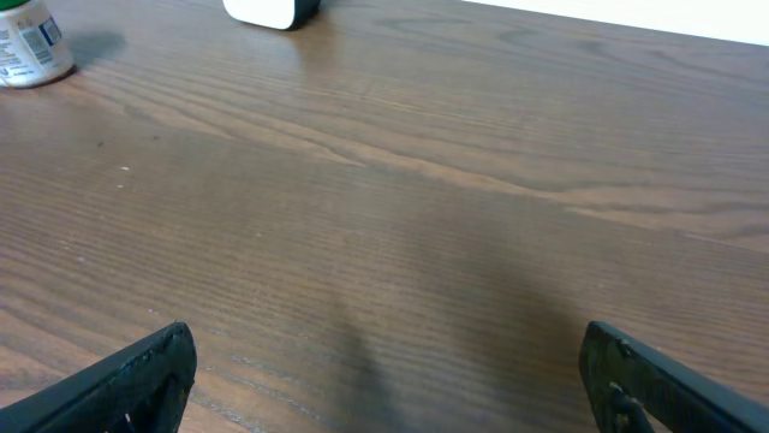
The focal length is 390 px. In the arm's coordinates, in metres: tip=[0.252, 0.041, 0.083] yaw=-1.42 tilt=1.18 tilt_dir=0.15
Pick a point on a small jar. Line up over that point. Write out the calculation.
Small jar: pixel (36, 55)
Spot straight below the gripper: below the image
Gap right in the image ~ -0.294 m
Gap up in the image ~ 0.279 m
Image right, in the arm's axes = (cos(yaw), sin(yaw)) = (cos(-1.42), sin(-1.42)) = (0.150, -0.989)
Image up, in the arm's axes = (-sin(yaw), cos(yaw)) = (0.989, 0.150)
Move = gap right * image right + gap up * image up = -0.294 * (0.150, -0.989) + 0.279 * (0.989, 0.150) = (0.232, 0.333) m
Target = tip + move = (0.252, 0.041) + (0.232, 0.333) = (0.484, 0.374) m
Distance to move = sqrt(0.232**2 + 0.333**2) = 0.406 m
Lined up before moving (within 0.02 m)? 0.406 >= 0.02, so no
